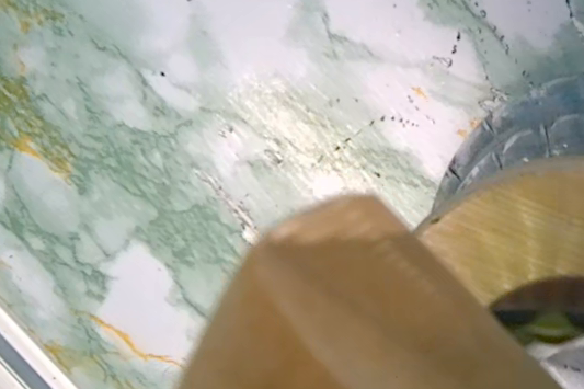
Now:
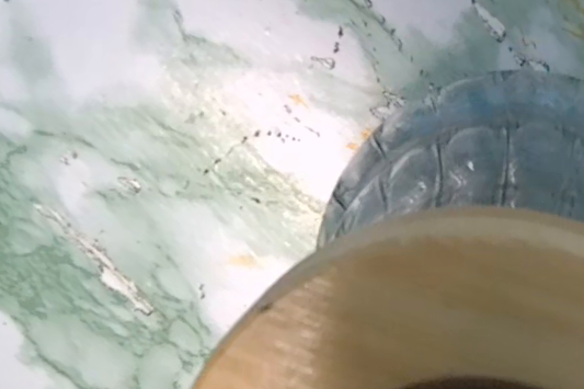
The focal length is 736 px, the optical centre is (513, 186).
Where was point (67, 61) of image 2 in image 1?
[232, 52]
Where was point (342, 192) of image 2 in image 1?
[456, 167]
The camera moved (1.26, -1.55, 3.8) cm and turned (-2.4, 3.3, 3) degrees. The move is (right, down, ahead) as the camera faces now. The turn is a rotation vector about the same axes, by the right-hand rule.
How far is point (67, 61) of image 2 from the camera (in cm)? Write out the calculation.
Same point in image 1: (232, 52)
Lens distortion: small, but non-square pixels can throw off triangulation
Estimated depth ≈ 21.1 cm
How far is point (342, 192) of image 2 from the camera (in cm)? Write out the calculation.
Same point in image 1: (456, 167)
Lens distortion: small
With the camera's turn undone = (456, 167) rotated by (2.4, -3.3, -3) degrees = (411, 140)
Parallax in x = 411 - 342 = 69 px
Pixels from centre = 411 - 513 = -102 px
Depth = (focal length * move right - pixels from centre * move ahead) / parallax = (736 * 1.26 - (-102) * 3.8) / 69 = (927.36 - (-387.6)) / 69 = 1314.96 / 69 = 19.1 cm
